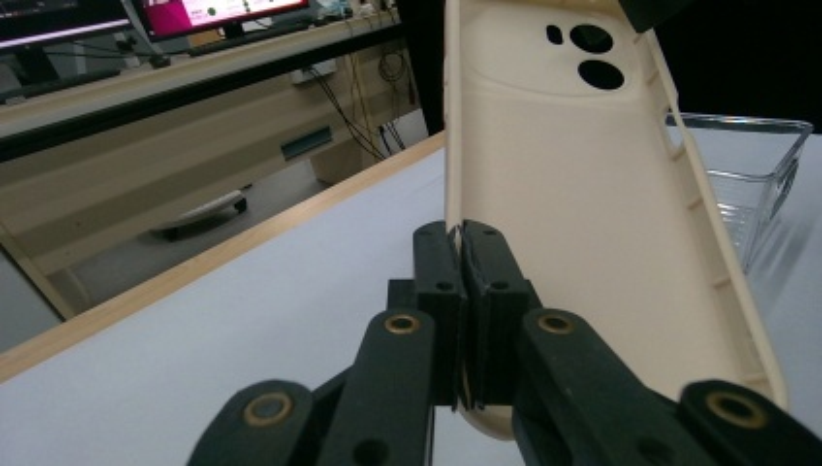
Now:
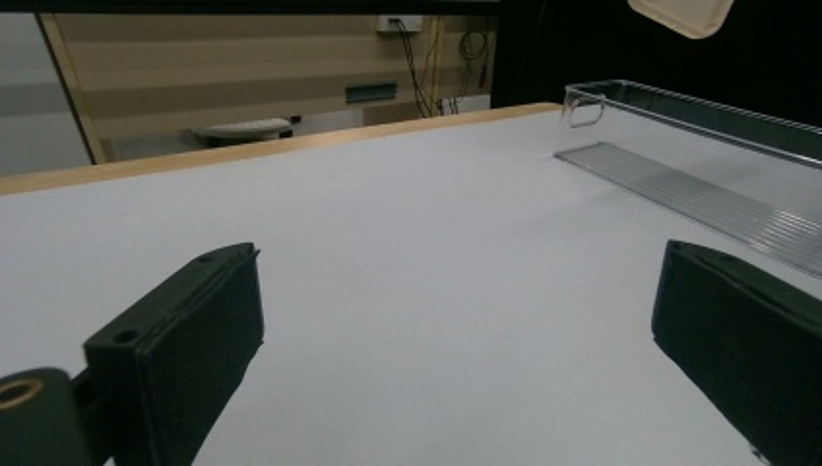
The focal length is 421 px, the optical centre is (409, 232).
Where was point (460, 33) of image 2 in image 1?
[376, 60]
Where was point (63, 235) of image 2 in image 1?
out of view
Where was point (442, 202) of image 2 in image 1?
[354, 297]
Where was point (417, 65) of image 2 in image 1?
[343, 102]
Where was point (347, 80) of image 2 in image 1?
[280, 138]
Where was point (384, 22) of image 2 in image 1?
[298, 74]
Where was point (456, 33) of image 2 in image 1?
[372, 61]
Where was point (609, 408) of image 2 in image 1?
out of view
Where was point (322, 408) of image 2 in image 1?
out of view
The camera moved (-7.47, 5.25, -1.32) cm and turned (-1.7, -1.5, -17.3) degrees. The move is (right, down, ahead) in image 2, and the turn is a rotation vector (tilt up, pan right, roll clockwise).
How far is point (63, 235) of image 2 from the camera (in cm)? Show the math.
Same point in image 1: out of view, so can't triangulate
Depth by eye ≈ 27.8 cm
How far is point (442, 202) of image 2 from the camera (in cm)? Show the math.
Same point in image 1: (354, 297)
Lens distortion: small
Corrected for the turn = (354, 297) rotated by (1.7, 1.5, 17.3) degrees = (350, 267)
Parallax in x = 350 - 442 = -92 px
Pixels from centre = 350 - 409 = -59 px
Depth = (focal length × move right - pixels from centre × move ahead) / parallax = (421 × (-7.47) - (-59) × (-1.32)) / (-92) = (-3144.87 - 77.88) / (-92) = -3222.75 / (-92) = 35.0 cm
